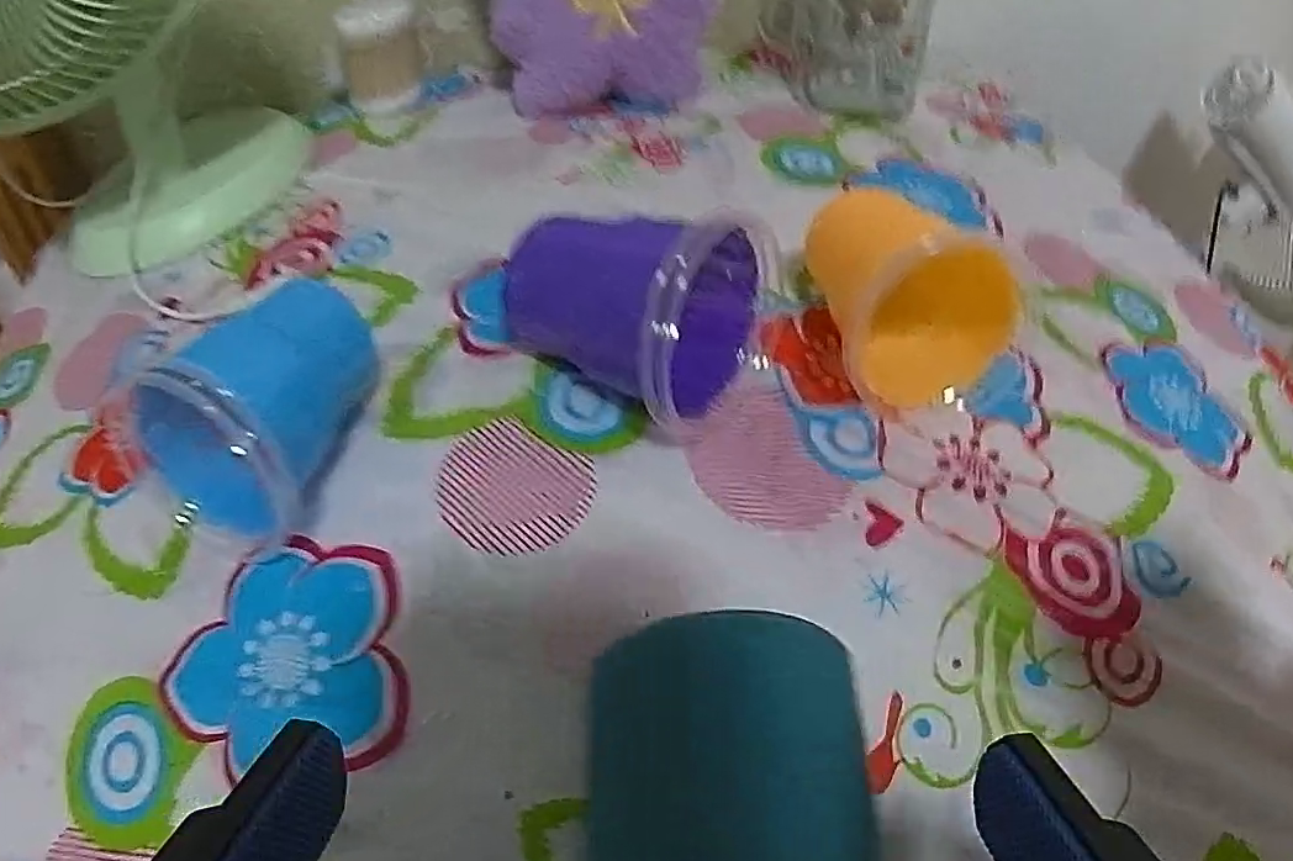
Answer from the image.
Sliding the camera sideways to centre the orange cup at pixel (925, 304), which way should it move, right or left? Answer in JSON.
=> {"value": "right"}
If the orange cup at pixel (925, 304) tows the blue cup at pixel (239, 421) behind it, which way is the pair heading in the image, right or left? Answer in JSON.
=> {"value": "right"}
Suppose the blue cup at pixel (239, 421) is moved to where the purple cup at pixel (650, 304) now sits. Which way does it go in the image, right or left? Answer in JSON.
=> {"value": "right"}
